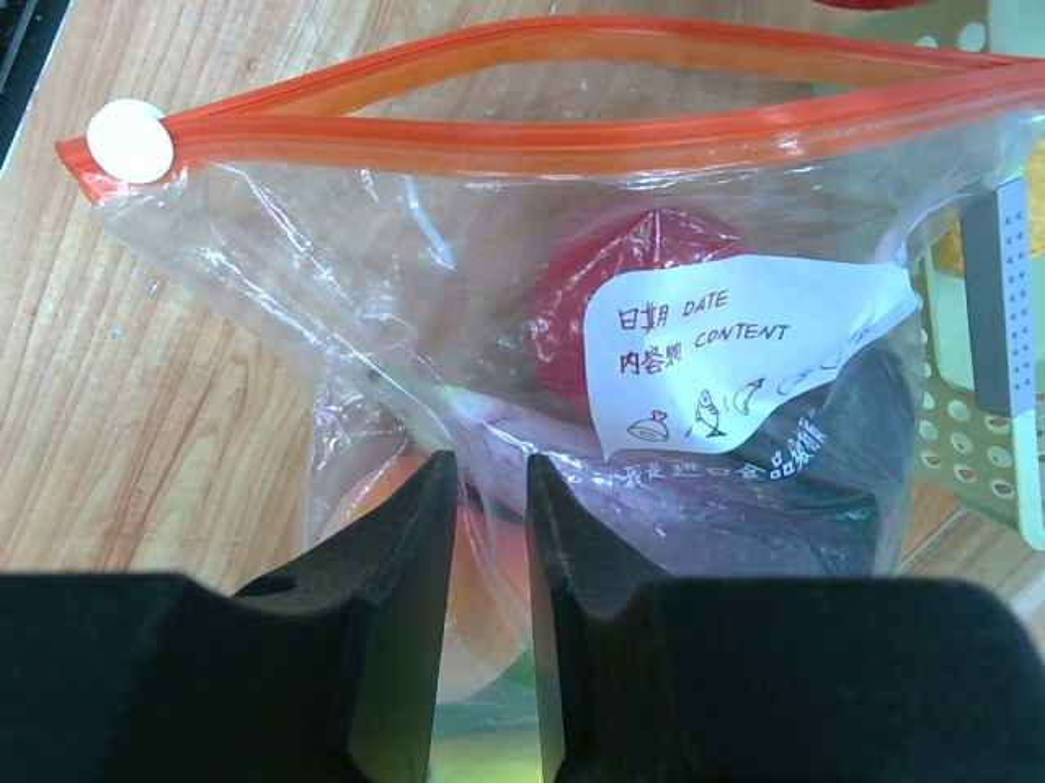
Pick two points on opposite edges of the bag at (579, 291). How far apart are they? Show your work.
Actual span ≈ 22.3 cm
Edge pixels: (312, 449), (981, 55)
Apparent span = sqrt((981 - 312)^2 + (449 - 55)^2) = 776 px
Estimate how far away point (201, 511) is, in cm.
20.7
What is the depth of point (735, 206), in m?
0.151
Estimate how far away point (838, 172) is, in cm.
15.4
